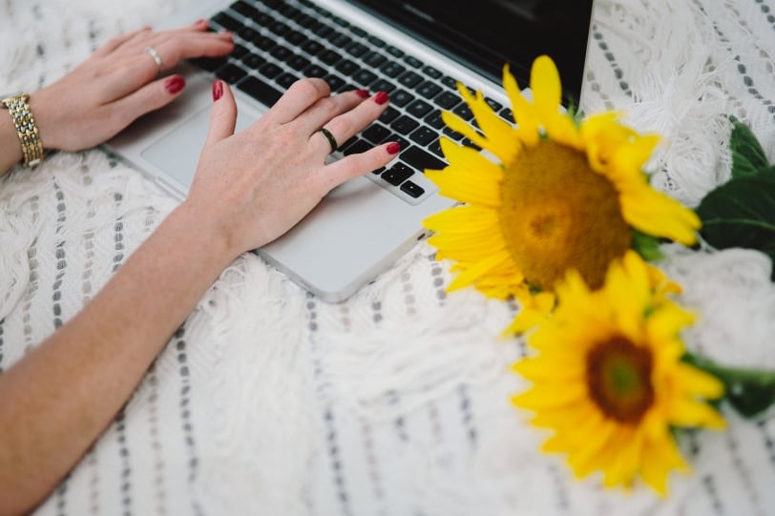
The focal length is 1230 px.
How far away from the viewer does the sunflower at [544, 196] sit?
802 mm or so.
Does the sunflower at [544, 196] fit in 240 mm of space side to side? Reply YES or NO.
YES.
